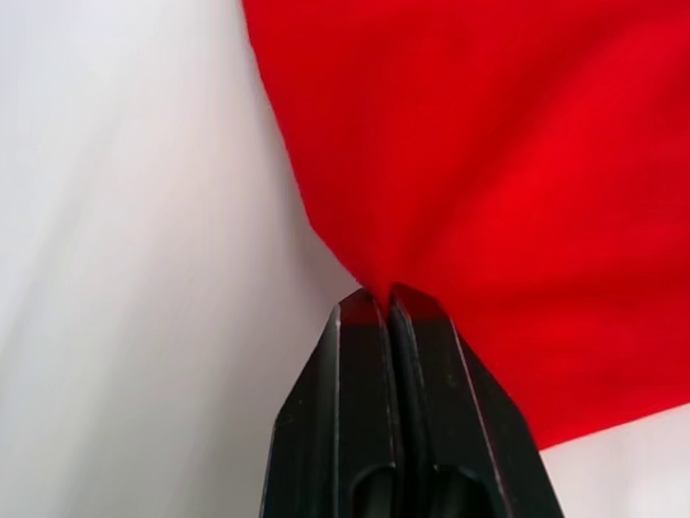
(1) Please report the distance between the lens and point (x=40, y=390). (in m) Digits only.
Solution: 0.138
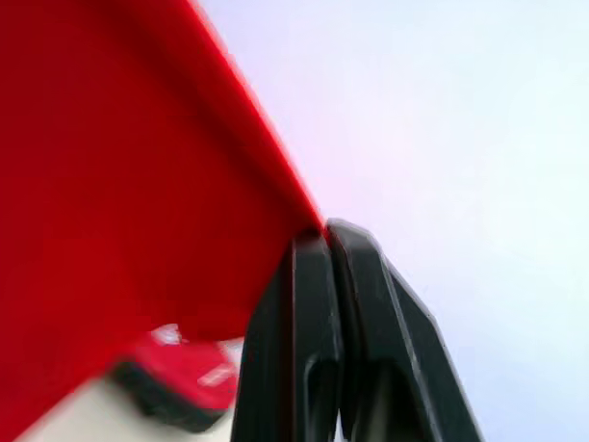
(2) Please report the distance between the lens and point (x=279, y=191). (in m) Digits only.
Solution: 0.081
